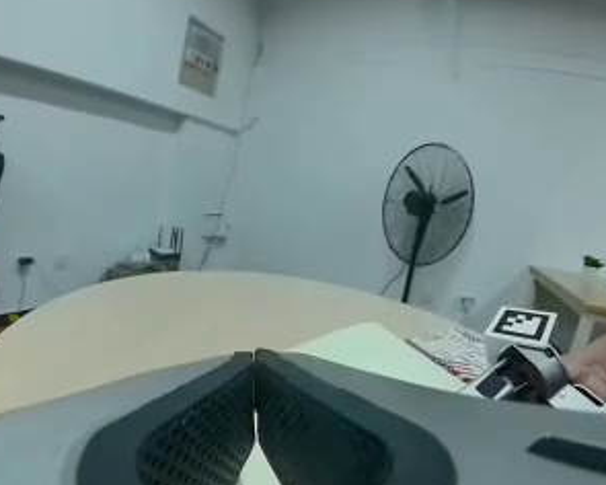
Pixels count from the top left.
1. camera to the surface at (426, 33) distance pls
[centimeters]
approx. 210.9 cm
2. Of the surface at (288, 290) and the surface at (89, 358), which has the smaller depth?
the surface at (89, 358)
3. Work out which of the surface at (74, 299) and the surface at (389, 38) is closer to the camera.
the surface at (74, 299)
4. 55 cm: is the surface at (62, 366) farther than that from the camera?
nope
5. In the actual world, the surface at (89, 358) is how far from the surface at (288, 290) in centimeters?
approx. 56.8 cm
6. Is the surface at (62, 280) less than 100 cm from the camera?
nope
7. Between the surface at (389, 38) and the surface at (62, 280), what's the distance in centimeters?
approx. 300.5 cm
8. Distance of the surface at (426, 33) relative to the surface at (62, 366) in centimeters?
approx. 285.0 cm
